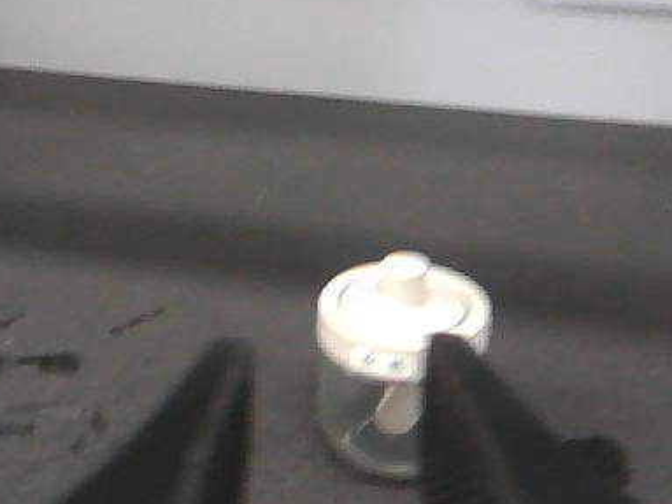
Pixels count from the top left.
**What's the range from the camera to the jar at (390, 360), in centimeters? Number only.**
39.3

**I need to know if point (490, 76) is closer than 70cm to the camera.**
no

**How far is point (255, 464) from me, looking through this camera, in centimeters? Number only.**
43.8

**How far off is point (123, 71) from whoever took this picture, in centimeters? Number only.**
103.6

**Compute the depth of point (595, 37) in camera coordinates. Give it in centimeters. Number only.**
88.2

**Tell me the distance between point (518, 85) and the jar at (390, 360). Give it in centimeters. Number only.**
60.8

